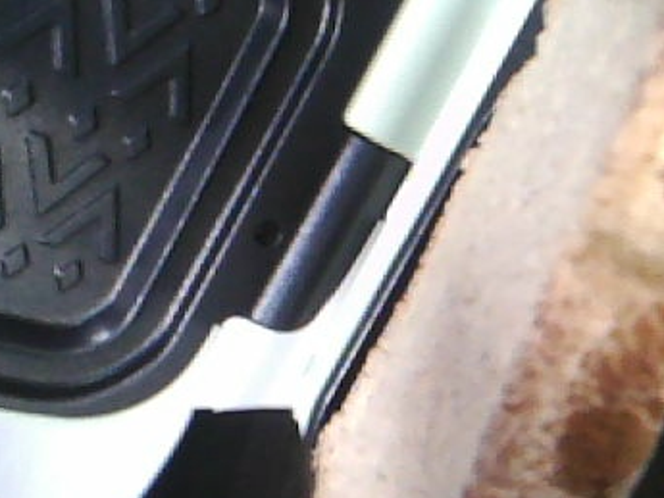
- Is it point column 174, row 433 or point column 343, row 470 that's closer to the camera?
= point column 343, row 470
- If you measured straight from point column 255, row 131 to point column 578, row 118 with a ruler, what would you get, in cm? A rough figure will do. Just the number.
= 12
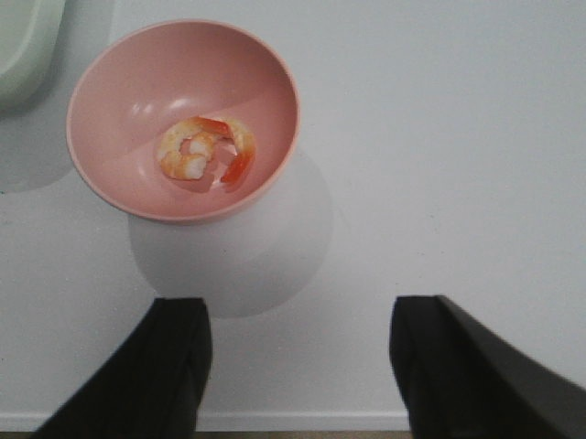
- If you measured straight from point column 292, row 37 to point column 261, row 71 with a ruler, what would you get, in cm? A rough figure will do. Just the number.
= 8
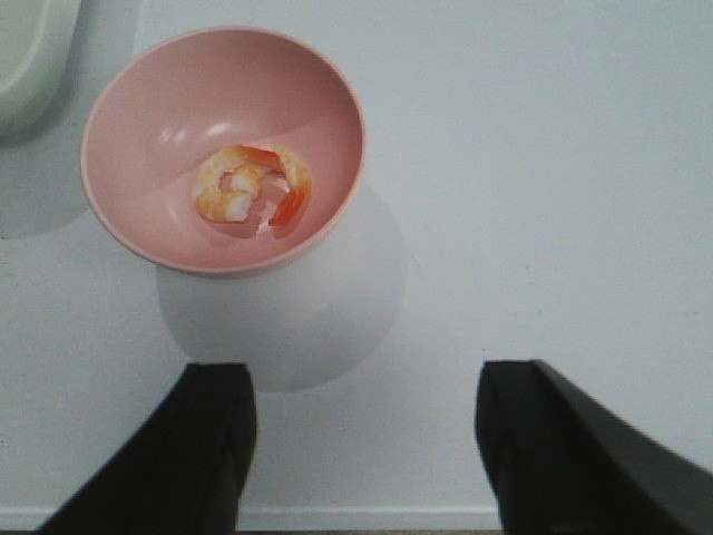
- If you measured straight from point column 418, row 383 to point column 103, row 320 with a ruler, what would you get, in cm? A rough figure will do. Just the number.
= 17
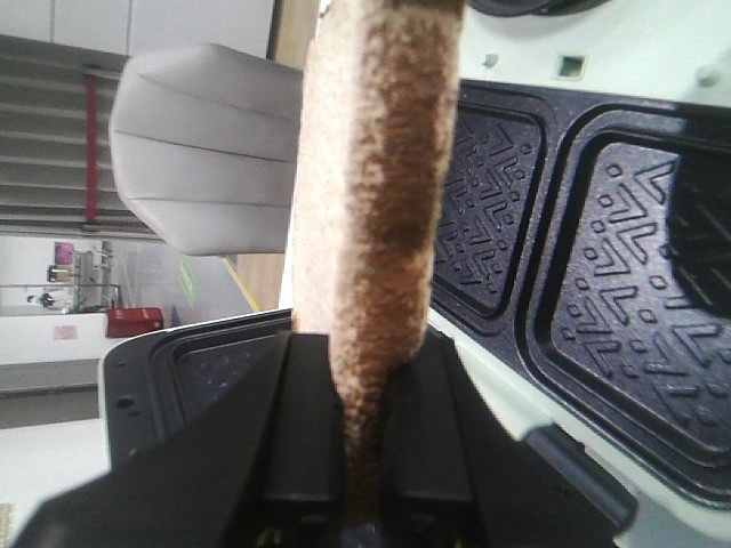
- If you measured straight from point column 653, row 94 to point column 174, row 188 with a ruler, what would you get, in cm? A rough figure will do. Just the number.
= 128
